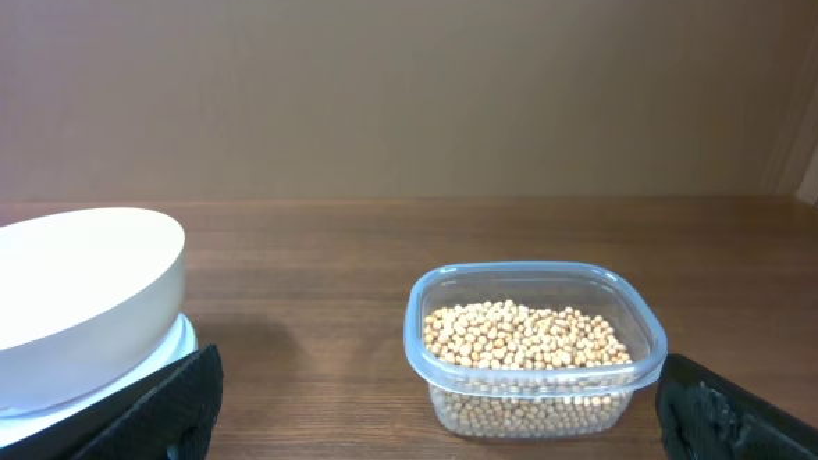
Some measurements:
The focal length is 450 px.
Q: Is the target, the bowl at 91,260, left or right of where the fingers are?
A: left
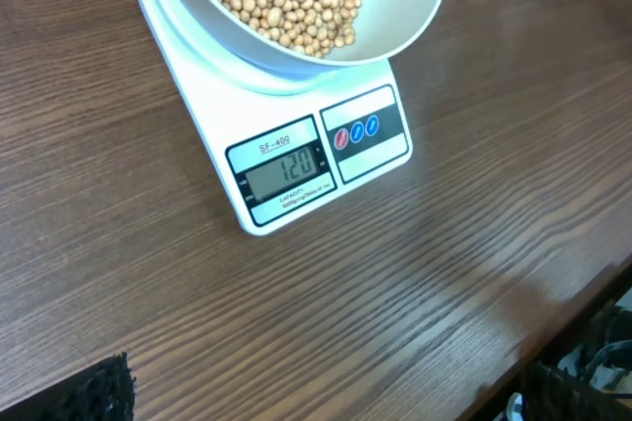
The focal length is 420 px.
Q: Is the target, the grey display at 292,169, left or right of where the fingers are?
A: left
